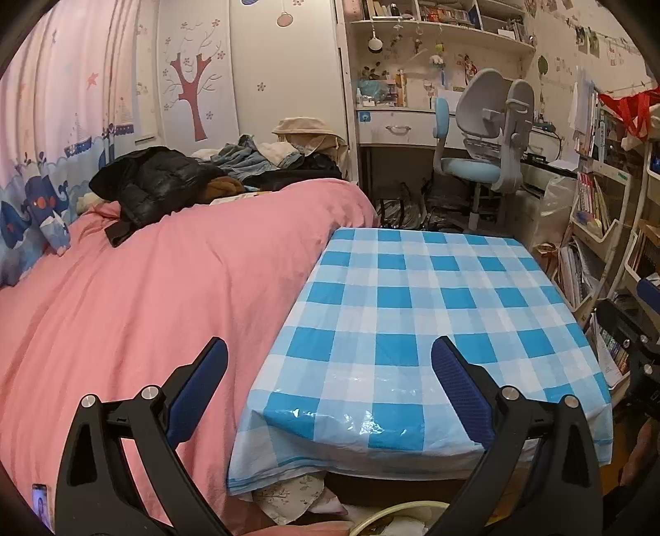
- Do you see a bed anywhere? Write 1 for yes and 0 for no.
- 1
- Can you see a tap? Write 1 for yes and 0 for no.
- 0
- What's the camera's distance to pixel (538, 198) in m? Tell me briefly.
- The estimated depth of pixel (538, 198) from the camera is 0.865 metres.
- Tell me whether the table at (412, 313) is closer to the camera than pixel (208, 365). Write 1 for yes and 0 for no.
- 0
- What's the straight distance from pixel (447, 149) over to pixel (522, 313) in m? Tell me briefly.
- Measured point to point, pixel (447, 149) and pixel (522, 313) are 1.084 metres apart.
